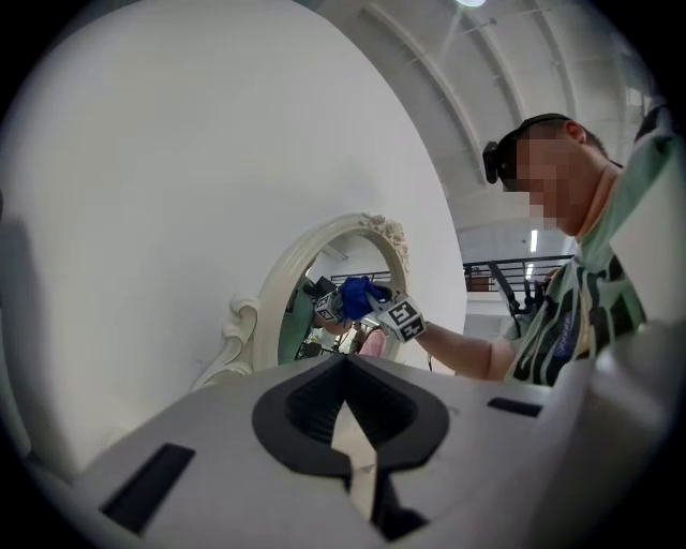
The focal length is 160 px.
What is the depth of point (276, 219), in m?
0.334
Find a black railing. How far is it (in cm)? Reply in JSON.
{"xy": [479, 279], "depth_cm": 328.9}
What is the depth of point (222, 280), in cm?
26.2
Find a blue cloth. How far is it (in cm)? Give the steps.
Location: (354, 291)
Edges: (343, 313), (370, 283)
Apparent size = √((370 - 343)² + (313 - 283)²) = 40 px
Physical size ≈ 11.4 cm
Distance = focal length × physical size / apparent size = 160 × 11.4 / 40 = 45.6 cm
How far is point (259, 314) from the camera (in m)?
0.273
